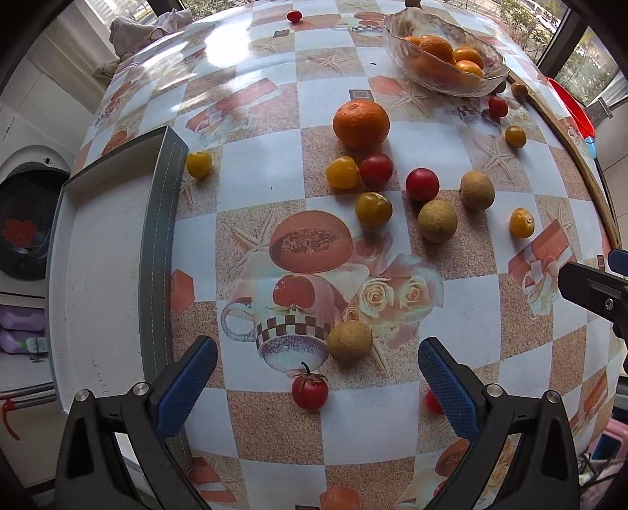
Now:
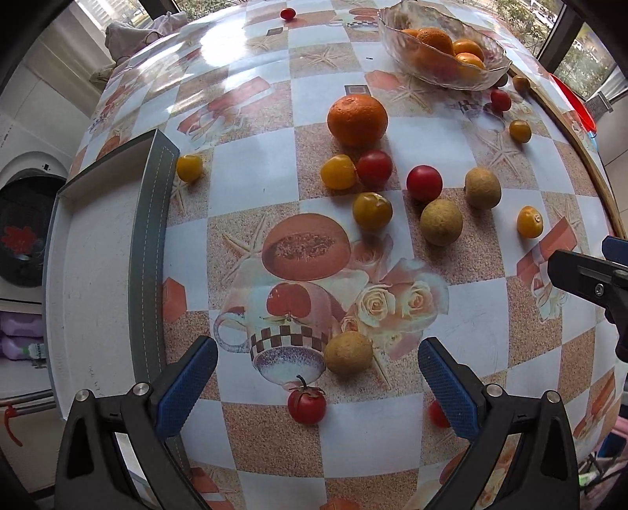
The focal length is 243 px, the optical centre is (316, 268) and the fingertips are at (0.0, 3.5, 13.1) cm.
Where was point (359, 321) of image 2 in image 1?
[359, 311]
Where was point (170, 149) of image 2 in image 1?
[180, 145]
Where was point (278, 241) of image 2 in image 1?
[285, 236]
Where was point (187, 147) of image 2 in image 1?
[196, 144]
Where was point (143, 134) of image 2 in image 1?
[152, 130]
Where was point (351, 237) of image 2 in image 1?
[354, 233]
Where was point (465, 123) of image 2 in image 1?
[462, 128]
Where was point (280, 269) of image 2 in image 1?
[286, 262]
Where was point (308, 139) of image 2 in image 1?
[314, 140]
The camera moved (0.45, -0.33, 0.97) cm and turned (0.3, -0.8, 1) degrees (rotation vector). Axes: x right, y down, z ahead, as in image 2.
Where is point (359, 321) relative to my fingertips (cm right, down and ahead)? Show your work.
Match in image 1: (359, 311)
Lens distortion: small
Corrected for the turn = (359, 311) rotated by (-0.3, 0.8, -1) degrees = (363, 312)
Shift in y = 312 − 321 = -9 px, too small to triangulate
Depth by eye ≈ 13.3 cm
Right of the camera = (x − centre x) × depth / focal length = (359 − 316) × 13.3 / 243 = 2.4 cm
Down from the camera = (y − centre y) × depth / focal length = (321 − 268) × 13.3 / 243 = 2.9 cm
From the fingertips = (right, down, depth) − fingertips = (2.4, 2.9, 13.3) − (0.0, 3.5, 13.1) = (2.4, -0.6, 0.2) cm
Between the fingers? maybe
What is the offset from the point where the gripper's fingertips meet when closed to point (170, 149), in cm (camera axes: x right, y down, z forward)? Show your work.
Match in image 1: (180, 145)
Lens distortion: too large to triangulate
Depth by eye ≈ 15.4 cm
Right of the camera ≈ -11.9 cm
Down from the camera ≈ -9.7 cm
From the fingertips = (right, down, depth) − fingertips = (-11.9, -9.7, 15.4) − (0.0, 3.5, 13.1) = (-11.9, -13.2, 2.3) cm
Between the fingers? no
